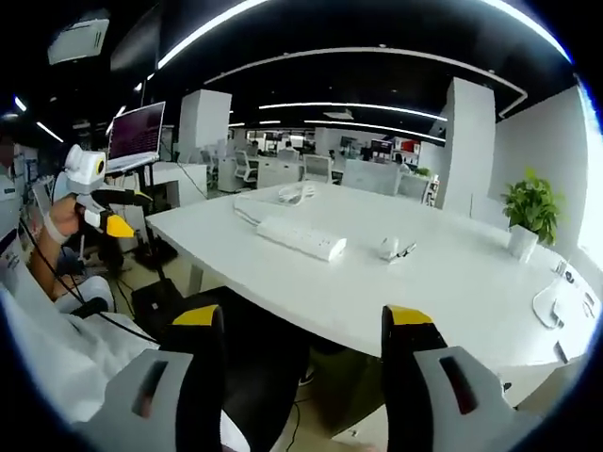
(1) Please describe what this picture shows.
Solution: The picture shows a wide-angle view of an office with a white table holding several white items and a potted green plant, with gripper jaws in the foreground and a person holding a similar device at the left.
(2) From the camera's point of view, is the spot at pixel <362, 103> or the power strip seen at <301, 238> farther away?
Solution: spot at pixel <362, 103>
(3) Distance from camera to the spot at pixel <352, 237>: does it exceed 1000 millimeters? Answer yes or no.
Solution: No.
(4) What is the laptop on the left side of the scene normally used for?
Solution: It is normally used for computing tasks such as running software and viewing information.
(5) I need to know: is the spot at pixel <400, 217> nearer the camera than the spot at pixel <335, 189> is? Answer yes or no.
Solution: Yes.
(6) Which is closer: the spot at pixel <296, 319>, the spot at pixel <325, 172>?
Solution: spot at pixel <296, 319>
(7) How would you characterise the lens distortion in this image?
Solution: Strong wide-angle, fisheye-style distortion.
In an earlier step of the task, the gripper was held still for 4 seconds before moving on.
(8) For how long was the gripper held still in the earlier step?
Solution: The gripper was held still for 4 seconds.
